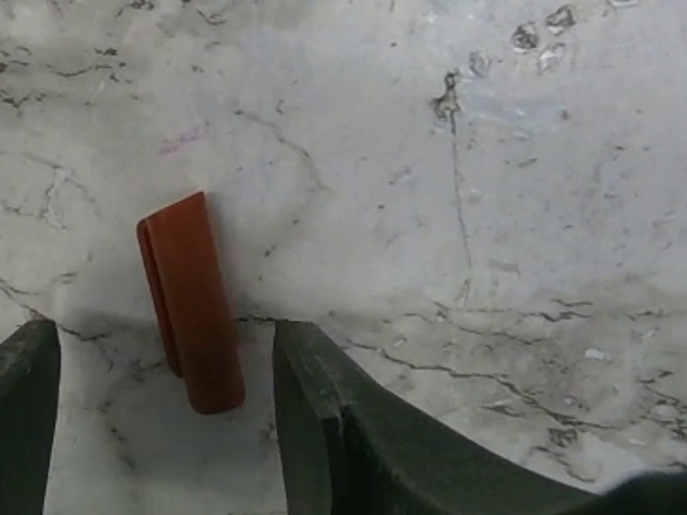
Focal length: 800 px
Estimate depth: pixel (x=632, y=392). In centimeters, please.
Estimated at 16.9 centimeters.
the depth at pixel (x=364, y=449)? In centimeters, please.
It's about 8.9 centimeters away.
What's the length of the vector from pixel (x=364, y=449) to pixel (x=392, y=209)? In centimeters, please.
Approximately 7.4 centimeters.
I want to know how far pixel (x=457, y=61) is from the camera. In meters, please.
That's 0.151 meters.
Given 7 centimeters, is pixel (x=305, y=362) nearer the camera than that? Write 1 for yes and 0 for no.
0
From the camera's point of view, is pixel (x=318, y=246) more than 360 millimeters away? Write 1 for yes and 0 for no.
0
